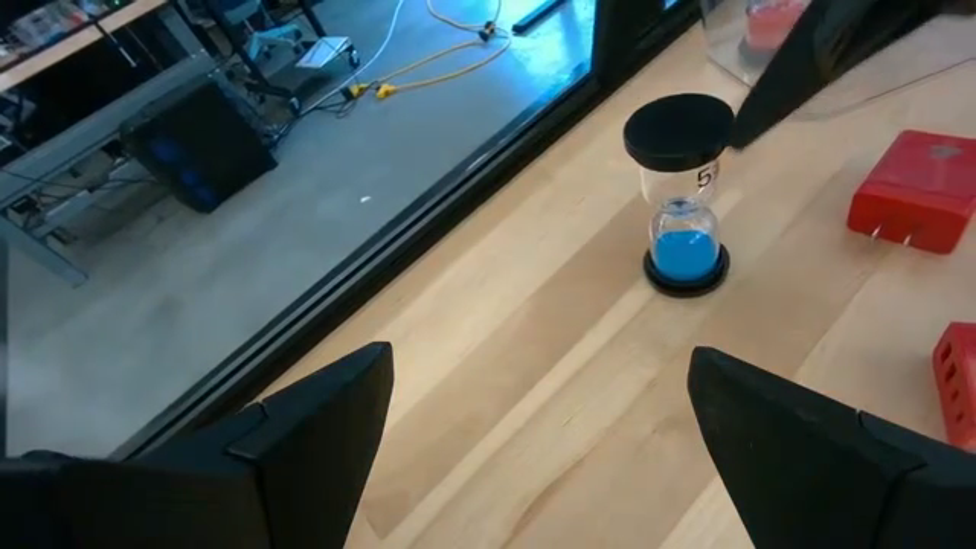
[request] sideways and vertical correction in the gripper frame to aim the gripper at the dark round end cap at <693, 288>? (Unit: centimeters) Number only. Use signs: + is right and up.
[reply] 9.9, -4.1
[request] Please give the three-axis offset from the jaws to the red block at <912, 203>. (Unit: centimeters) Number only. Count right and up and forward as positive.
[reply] 19.2, 0.9, 13.8
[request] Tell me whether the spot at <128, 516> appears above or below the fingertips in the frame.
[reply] below
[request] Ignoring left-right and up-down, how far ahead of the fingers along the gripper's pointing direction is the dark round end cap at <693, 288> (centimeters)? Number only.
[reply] 15.5
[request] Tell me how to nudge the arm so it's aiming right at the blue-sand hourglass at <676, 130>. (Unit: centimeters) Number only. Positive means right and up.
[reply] 6.9, 4.3
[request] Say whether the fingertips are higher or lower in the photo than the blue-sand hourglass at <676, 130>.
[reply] lower
